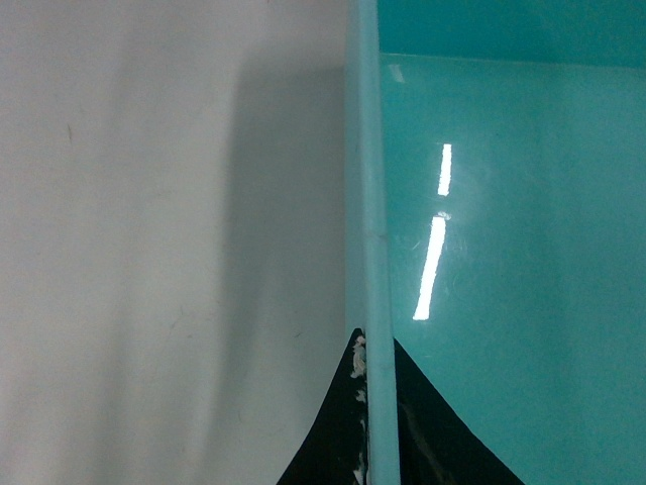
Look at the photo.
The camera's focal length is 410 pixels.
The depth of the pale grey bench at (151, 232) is 0.174m.
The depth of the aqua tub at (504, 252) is 0.178m.
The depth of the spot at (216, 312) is 0.167m.
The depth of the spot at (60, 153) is 0.178m.
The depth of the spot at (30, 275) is 0.166m.
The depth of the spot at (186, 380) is 0.157m.
